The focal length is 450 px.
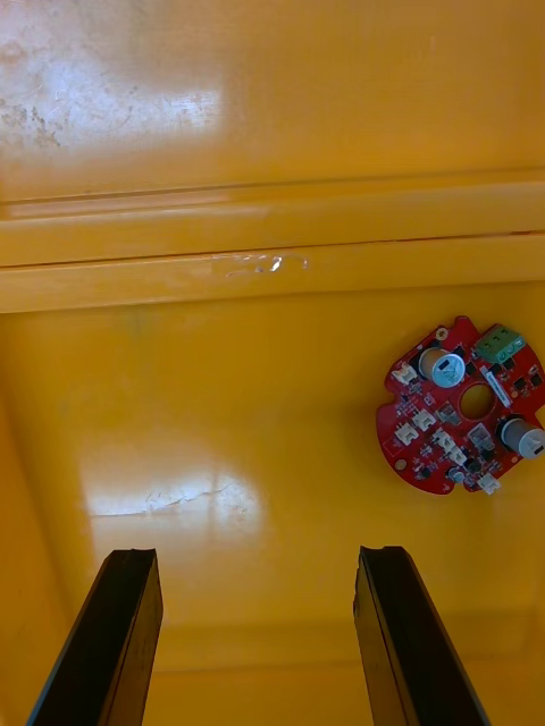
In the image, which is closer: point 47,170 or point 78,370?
point 47,170

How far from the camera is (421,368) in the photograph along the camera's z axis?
0.21 meters

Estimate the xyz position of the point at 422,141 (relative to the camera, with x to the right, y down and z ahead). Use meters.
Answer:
(0.069, -0.090, 0.189)

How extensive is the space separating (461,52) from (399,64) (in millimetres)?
25

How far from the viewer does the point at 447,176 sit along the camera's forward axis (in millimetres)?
193

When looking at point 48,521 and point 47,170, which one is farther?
point 48,521

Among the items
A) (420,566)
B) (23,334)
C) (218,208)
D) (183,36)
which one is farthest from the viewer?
(420,566)

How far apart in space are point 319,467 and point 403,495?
5.2 centimetres

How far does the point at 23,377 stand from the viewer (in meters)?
0.23

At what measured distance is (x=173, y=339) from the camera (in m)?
0.22

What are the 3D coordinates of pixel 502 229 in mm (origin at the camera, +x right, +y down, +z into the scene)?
(75, -38, 139)

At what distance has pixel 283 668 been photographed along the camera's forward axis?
29.6cm

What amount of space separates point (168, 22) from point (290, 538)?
261mm

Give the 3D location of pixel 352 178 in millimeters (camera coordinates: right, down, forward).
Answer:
(40, -76, 194)

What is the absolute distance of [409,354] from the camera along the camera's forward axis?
21.3 centimetres

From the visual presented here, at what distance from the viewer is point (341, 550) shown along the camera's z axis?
26.4 centimetres

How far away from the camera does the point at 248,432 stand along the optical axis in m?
0.24

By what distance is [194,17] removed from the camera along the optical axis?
17.4 cm

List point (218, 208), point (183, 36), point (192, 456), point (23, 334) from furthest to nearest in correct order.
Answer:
point (192, 456), point (23, 334), point (183, 36), point (218, 208)

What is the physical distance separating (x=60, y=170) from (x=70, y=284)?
0.261ft

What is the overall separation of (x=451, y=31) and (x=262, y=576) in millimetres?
292

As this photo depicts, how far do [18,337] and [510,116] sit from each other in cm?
24.5

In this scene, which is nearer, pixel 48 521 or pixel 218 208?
pixel 218 208
